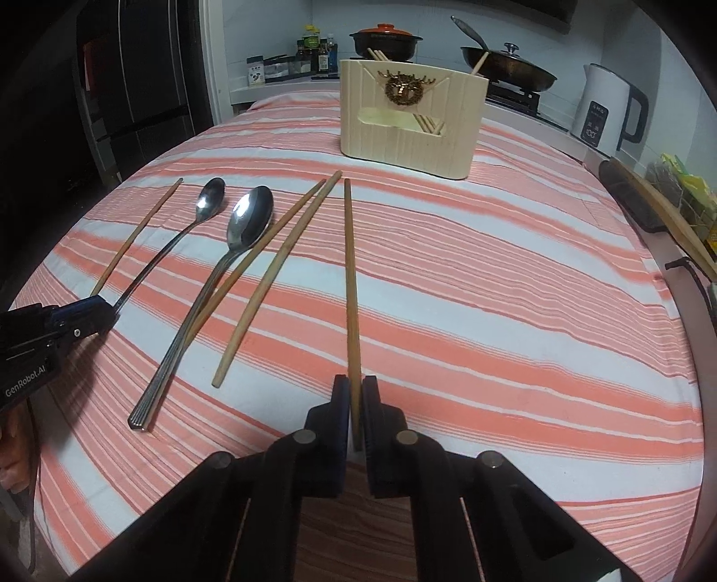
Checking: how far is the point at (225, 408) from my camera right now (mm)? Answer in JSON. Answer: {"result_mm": 118}
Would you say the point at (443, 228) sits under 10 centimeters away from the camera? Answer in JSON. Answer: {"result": false}
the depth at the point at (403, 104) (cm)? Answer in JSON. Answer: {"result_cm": 21.9}
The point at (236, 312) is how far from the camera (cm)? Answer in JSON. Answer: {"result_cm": 15.5}
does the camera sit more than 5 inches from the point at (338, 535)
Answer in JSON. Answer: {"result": false}
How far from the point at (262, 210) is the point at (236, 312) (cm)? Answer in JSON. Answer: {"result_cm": 8.8}
